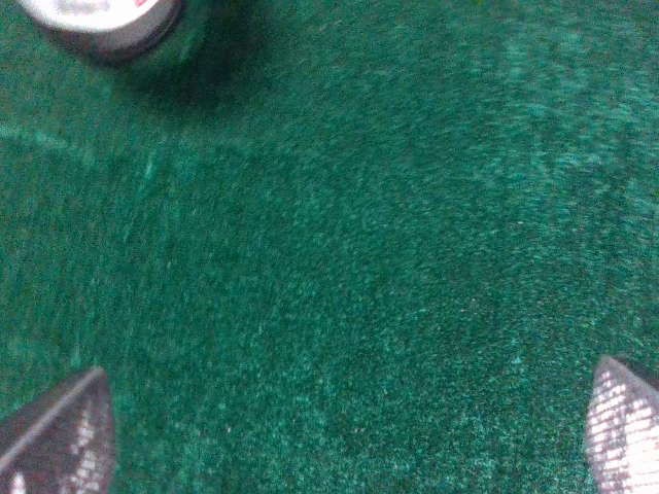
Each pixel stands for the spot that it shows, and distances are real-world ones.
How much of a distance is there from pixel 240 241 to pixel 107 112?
95 millimetres

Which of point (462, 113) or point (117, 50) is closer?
point (117, 50)

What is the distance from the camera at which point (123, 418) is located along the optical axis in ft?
1.006

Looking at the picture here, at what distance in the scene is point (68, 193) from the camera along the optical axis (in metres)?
0.317

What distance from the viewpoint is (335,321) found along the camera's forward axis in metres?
0.326

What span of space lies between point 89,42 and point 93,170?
0.062 metres

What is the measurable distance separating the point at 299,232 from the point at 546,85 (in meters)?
0.165

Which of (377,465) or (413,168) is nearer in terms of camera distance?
(377,465)

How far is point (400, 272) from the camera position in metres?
0.334

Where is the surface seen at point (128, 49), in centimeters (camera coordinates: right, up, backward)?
(-10.4, 10.1, -32.3)

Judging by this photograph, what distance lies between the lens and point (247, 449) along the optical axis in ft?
1.022

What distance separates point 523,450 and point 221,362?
163 mm

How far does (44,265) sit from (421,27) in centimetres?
23.7

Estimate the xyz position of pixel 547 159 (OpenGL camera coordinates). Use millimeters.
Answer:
(121, 50, -354)

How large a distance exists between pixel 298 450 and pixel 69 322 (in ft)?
0.423

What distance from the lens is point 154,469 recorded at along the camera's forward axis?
0.305m

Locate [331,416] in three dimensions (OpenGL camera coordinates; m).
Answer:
(0.000, -0.086, -0.319)

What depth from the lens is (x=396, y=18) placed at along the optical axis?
353 millimetres

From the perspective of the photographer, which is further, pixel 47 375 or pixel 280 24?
pixel 280 24

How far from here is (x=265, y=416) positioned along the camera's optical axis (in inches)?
12.40

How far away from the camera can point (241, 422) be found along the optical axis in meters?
0.313
